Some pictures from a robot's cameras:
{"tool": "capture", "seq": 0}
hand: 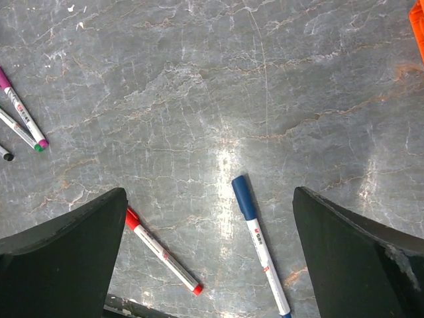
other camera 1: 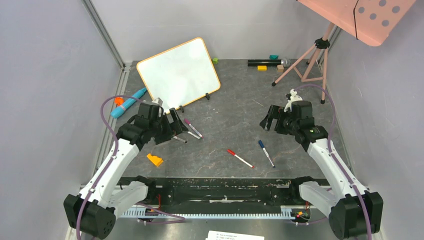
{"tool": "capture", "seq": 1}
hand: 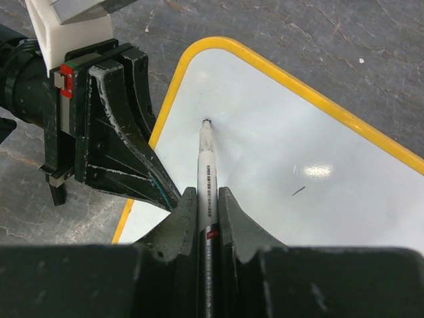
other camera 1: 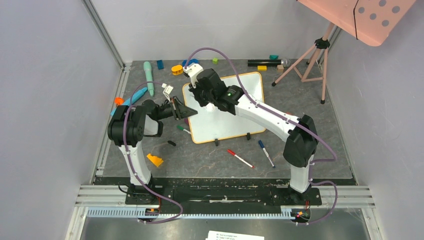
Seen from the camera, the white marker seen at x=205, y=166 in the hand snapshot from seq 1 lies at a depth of 147 mm.
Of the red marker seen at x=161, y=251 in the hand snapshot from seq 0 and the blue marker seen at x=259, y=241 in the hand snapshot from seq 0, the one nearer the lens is the blue marker.
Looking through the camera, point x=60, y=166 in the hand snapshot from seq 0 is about 372 mm away.
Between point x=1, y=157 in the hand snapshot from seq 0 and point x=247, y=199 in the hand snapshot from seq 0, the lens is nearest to point x=247, y=199 in the hand snapshot from seq 0.
